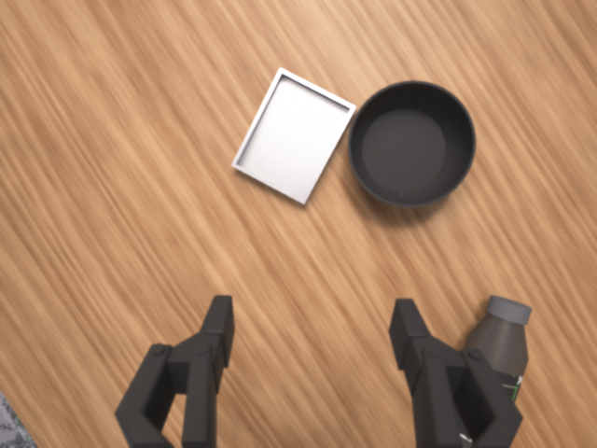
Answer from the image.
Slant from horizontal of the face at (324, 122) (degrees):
0 degrees
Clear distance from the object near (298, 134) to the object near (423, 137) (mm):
9 millimetres
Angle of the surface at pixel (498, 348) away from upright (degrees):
59 degrees
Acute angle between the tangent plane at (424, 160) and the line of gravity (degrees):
90 degrees
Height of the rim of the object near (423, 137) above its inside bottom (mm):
29 millimetres
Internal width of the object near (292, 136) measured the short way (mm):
66 millimetres
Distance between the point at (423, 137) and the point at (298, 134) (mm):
107 millimetres
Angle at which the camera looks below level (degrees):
84 degrees
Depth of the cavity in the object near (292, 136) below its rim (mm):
10 millimetres
